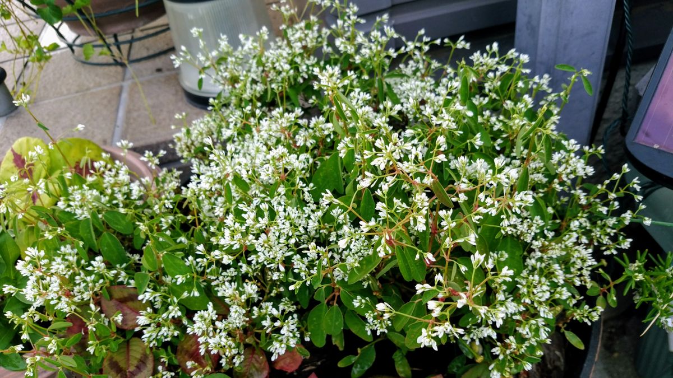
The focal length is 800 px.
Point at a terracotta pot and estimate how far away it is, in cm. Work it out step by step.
Pixel: (130, 161)
Edges: (102, 146), (154, 176)
Size in pixels = √((154 - 102)² + (176 - 146)²) = 60 px
True size ≈ 7.3 cm
Distance from the camera = focal length × true size / size in pixels = 800 × 7.3 / 60 = 97.3 cm
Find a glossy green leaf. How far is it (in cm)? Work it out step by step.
Pixel: (327, 177)
Edges: (317, 200), (337, 153)
Size in pixels = √((337 - 317)² + (200 - 153)²) = 51 px
True size ≈ 4.8 cm
Distance from the camera = focal length × true size / size in pixels = 800 × 4.8 / 51 = 75.3 cm
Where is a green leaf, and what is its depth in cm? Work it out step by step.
Pixel: (511, 258)
Edges: (509, 236), (511, 288)
Size in pixels = √((511 - 509)² + (288 - 236)²) = 52 px
True size ≈ 4.8 cm
Distance from the camera = focal length × true size / size in pixels = 800 × 4.8 / 52 = 73.8 cm
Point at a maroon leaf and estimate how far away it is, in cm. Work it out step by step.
Pixel: (123, 305)
Edges: (108, 287), (137, 325)
Size in pixels = √((137 - 108)² + (325 - 287)²) = 48 px
True size ≈ 4.6 cm
Distance from the camera = focal length × true size / size in pixels = 800 × 4.6 / 48 = 76.7 cm
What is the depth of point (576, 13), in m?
0.904
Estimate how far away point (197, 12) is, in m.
1.154
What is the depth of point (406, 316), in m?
0.705
